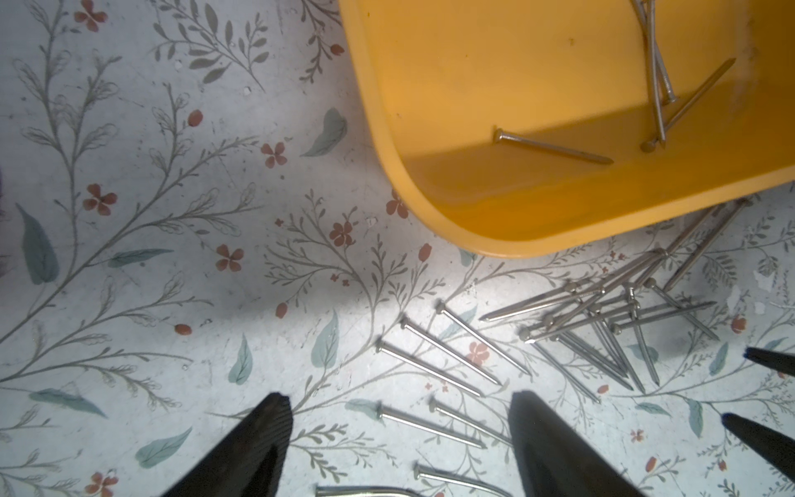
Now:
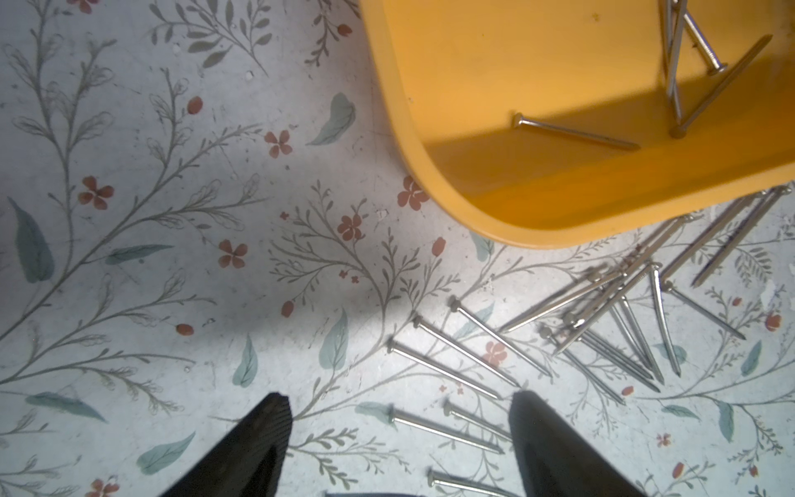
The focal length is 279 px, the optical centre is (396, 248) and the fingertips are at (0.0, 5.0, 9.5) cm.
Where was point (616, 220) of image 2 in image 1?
[590, 229]
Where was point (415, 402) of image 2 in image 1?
[402, 399]
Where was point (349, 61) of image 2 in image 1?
[341, 78]
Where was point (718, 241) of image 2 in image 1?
[687, 249]
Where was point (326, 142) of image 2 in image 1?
[319, 153]
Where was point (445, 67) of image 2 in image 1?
[431, 85]
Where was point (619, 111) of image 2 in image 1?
[593, 128]
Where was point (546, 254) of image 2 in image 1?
[525, 260]
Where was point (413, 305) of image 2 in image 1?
[401, 307]
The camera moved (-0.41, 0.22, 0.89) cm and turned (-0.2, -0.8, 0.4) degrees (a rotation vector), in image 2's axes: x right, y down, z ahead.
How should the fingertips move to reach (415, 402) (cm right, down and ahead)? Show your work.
Same point in image 1: (402, 399)
Lens distortion: small
With the camera's turn undone = (402, 399) rotated by (0.2, 0.8, -0.4) degrees = (407, 398)
Parallax in x = 407 - 415 = -8 px, too small to triangulate
Depth ~ 15.4 cm
Right of the camera ~ 1.0 cm
Down from the camera ~ 8.0 cm
From the fingertips = (right, down, depth) - fingertips = (1.0, 8.0, 15.4) - (0.0, 5.0, 9.5) = (1.0, 3.0, 5.9) cm
Between the fingers? no
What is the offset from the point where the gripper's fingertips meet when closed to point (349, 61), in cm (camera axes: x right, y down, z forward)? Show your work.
Same point in image 1: (341, 78)
Lens distortion: small
With the camera's turn undone = (341, 78) rotated by (0.2, 0.8, -0.4) degrees = (344, 77)
Parallax in y = 77 - 61 = 16 px
Pixels from centre = 77 - 248 = -171 px
Depth = (focal length * move down - pixels from centre * move ahead) / parallax = (279 * 0.22 - (-171) * 0.89) / 16 = (61.38 - (-152.19)) / 16 = 213.57 / 16 = 13.3 cm
Right of the camera ~ -2.3 cm
Down from the camera ~ -8.4 cm
From the fingertips = (right, down, depth) - fingertips = (-2.3, -8.4, 13.3) - (0.0, 5.0, 9.5) = (-2.3, -13.4, 3.8) cm
Between the fingers? no
